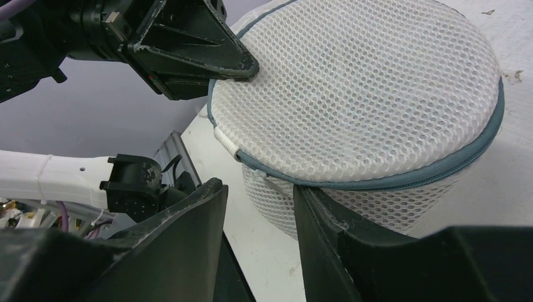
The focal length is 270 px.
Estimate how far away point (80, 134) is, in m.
0.641
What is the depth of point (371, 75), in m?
0.156
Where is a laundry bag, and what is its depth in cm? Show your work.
Location: (363, 117)
Endpoints: (210, 118), (501, 118)
Size in pixels = 501 − 210 = 291 px
Real size ≈ 15.0 cm
Depth = focal length × real size ÷ size in pixels = 270 × 15.0 ÷ 291 = 13.9 cm
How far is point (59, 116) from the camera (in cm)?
60.3
